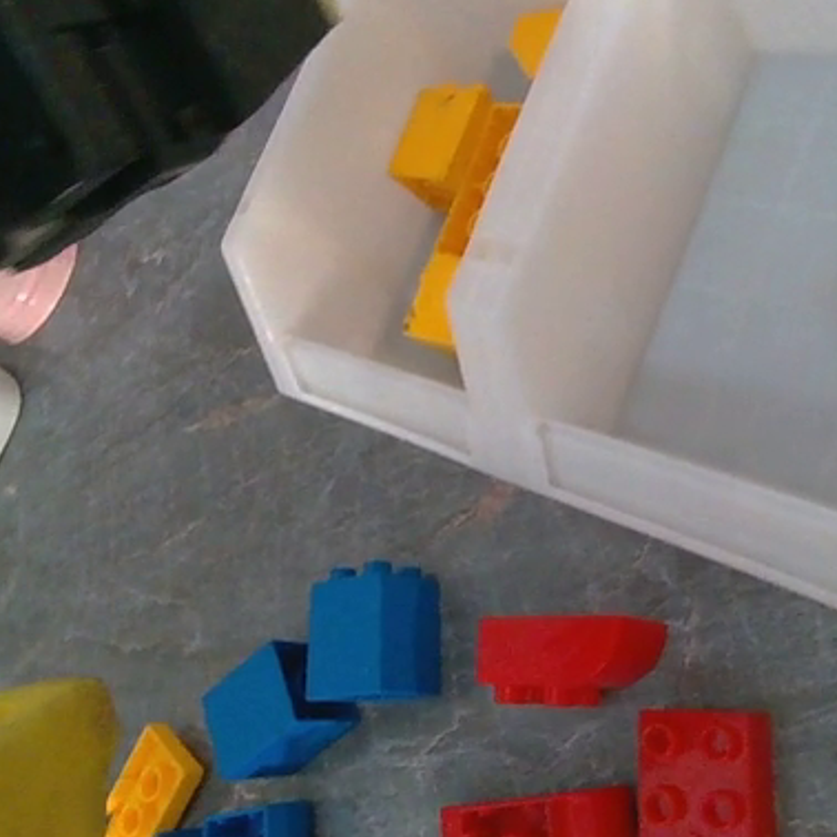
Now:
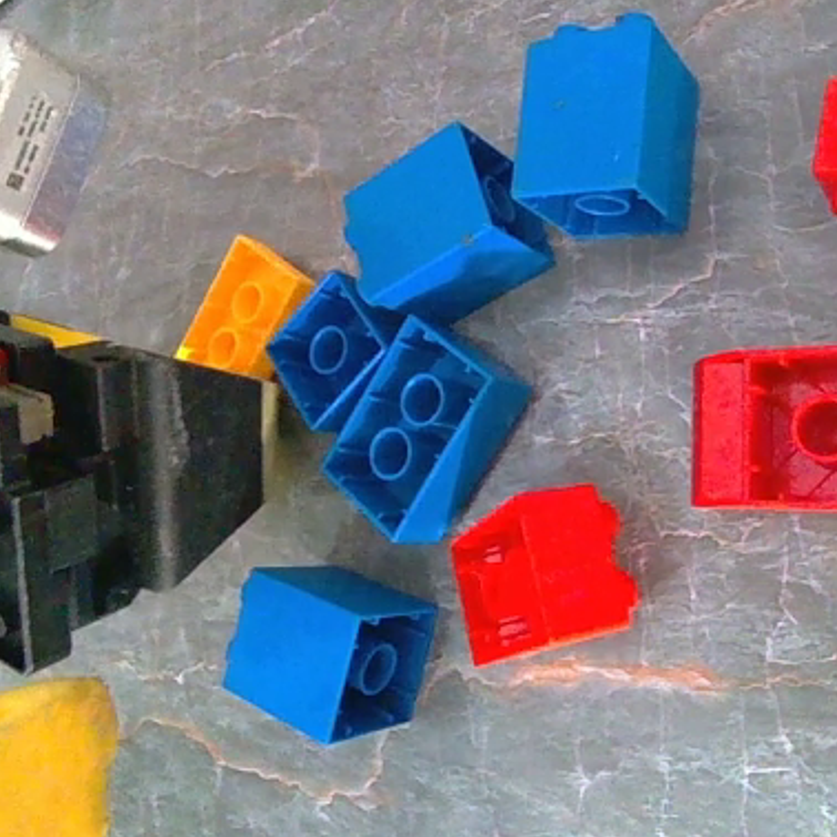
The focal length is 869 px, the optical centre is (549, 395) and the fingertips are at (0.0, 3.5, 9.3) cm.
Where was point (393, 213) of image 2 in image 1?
[234, 712]
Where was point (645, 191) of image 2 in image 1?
[389, 690]
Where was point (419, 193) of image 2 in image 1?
[249, 698]
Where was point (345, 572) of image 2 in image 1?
out of view
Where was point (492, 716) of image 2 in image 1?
out of view
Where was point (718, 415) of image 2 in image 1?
out of view
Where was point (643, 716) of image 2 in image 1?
out of view
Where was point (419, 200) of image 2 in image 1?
[250, 703]
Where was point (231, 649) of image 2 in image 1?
out of view
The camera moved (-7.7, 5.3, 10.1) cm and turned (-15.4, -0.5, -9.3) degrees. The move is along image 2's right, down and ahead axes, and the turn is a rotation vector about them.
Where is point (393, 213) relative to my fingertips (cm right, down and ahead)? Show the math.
Match in image 1: (234, 712)
Lens distortion: small
Without the rotation = (234, 712) rotated by (15.4, 0.5, 9.3) degrees = (232, 416)
Parallax in y = 416 − 213 = 203 px
Pixels from centre = 416 − 395 = 21 px
Depth = (focal length × move down − pixels from centre × move ahead) ÷ parallax = (869 × 5.3 − 21 × 10.1) ÷ 203 = (4605.7 − 212.1) ÷ 203 = 4393.6 ÷ 203 = 21.6 cm
Right of the camera = (x − centre x) × depth ÷ focal length = (393 − 549) × 21.6 ÷ 869 = -3.9 cm
Down from the camera = (y − centre y) × depth ÷ focal length = (213 − 395) × 21.6 ÷ 869 = -4.5 cm
Offset = (right, down, depth) − fingertips = (-3.9, -4.5, 21.6) − (0.0, 3.5, 9.3) = (-3.9, -8.0, 12.3) cm
Is that point where the fingertips would close? no
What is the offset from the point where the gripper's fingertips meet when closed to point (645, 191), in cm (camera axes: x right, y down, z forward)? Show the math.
Match in image 1: (389, 690)
Lens distortion: small
Without the rotation = (389, 690) rotated by (15.4, 0.5, 9.3) degrees = (379, 419)
Parallax in x = 379 − 645 = -266 px
Pixels from centre = 379 − 549 = -170 px
Depth = (focal length × move right − pixels from centre × move ahead) ÷ parallax = (869 × (-7.7) − (-170) × 10.1) ÷ (-266) = (-6691.3 − (-1717)) ÷ (-266) = -4974.3 ÷ (-266) = 18.7 cm
Right of the camera = (x − centre x) × depth ÷ focal length = (645 − 549) × 18.7 ÷ 869 = 2.1 cm
Down from the camera = (y − centre y) × depth ÷ focal length = (191 − 395) × 18.7 ÷ 869 = -4.4 cm
Offset = (right, down, depth) − fingertips = (2.1, -4.4, 18.7) − (0.0, 3.5, 9.3) = (2.1, -7.9, 9.4) cm
Is that point where the fingertips would close? no
